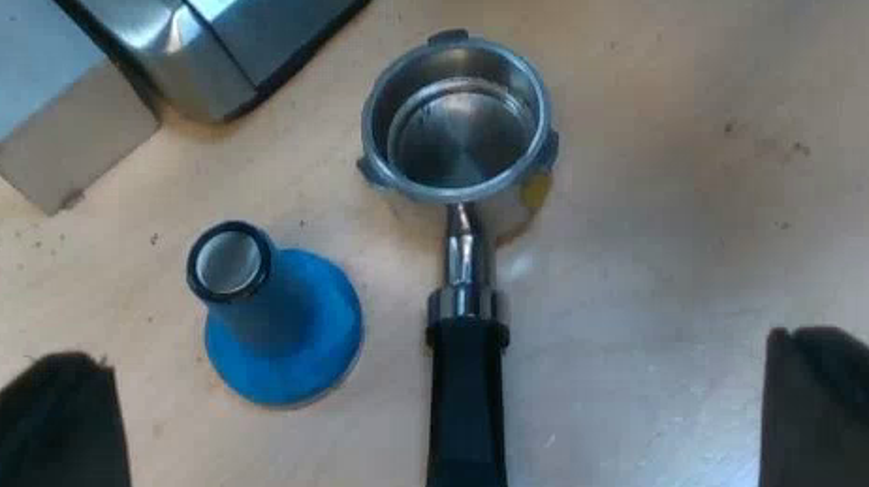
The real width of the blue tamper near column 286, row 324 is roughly 5 centimetres.
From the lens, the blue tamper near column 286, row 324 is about 33 centimetres away.
